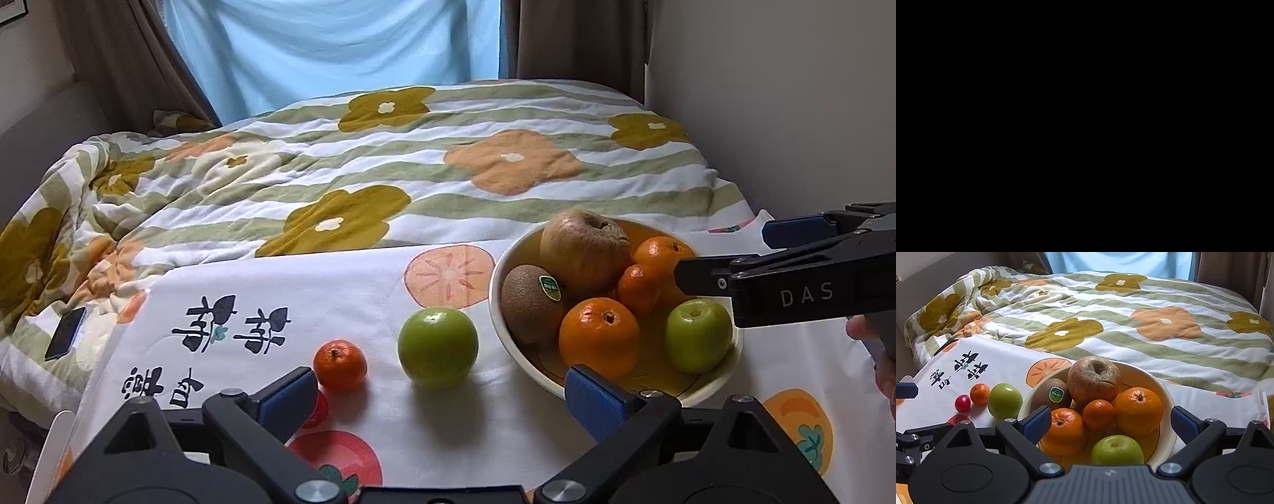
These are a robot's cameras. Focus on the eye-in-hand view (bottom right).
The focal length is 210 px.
How far are the kiwi at (1049, 395) and the small red fruit at (962, 403) from each other?
Answer:
17.3 centimeters.
Quick check: width of the small tangerine at (1098, 414)?
Answer:
3.7 centimeters.
Which sits closer to the camera, the small red fruit at (962, 403) or the small tangerine at (1098, 414), in this frame?
Answer:
The small tangerine.
